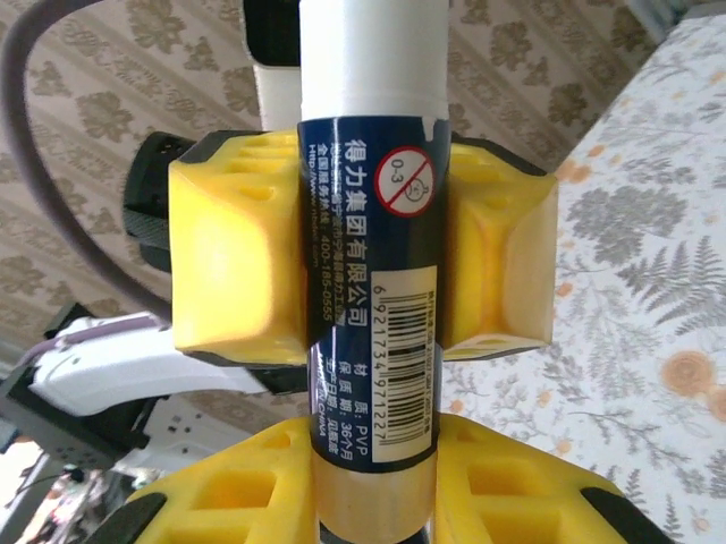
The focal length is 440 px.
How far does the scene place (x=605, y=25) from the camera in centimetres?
66.8

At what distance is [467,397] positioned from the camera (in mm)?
575

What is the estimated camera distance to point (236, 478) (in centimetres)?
7.1

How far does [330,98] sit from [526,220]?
0.034m

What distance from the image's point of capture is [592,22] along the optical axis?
0.662m

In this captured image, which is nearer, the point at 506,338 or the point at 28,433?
the point at 506,338

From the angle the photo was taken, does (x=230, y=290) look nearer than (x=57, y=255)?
Yes

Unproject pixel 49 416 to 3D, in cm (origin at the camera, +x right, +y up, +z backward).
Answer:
(-23.9, -10.9, -33.0)

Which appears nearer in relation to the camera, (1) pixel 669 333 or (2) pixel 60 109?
(1) pixel 669 333

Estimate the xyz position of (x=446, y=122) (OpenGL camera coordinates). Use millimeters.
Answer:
(12, 23, -69)

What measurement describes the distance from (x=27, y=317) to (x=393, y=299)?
82.8cm

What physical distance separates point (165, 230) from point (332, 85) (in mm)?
160

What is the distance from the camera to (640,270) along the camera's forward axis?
46.3 centimetres

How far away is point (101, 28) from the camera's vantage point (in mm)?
560

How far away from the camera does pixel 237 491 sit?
72mm

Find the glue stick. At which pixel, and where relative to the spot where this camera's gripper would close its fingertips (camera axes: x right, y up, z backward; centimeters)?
(369,283), offset (-0.1, 3.4, 2.7)

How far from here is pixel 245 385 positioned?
27.8 centimetres

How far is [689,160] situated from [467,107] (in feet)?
1.018
